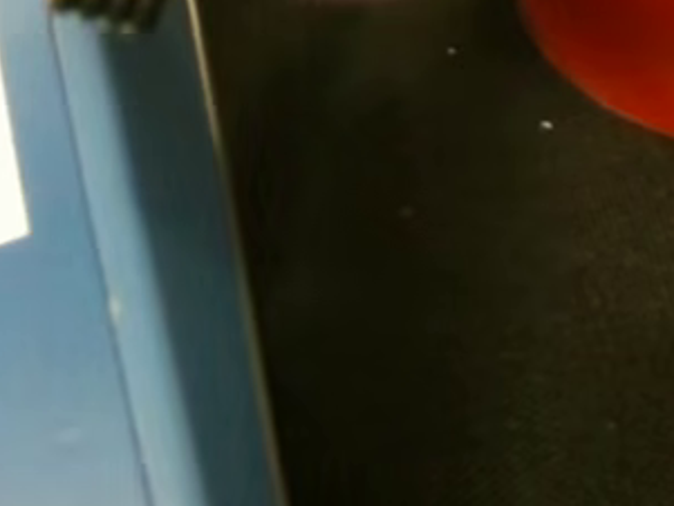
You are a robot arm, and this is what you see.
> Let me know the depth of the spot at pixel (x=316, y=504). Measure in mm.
Approx. 130 mm
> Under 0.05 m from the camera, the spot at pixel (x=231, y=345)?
No
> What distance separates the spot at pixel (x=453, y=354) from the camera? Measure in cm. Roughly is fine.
Approx. 14 cm
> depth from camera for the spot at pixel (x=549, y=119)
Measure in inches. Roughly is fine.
Approx. 6 in
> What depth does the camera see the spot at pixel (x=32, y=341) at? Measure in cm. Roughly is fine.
Approx. 10 cm
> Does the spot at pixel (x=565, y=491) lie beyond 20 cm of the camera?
No
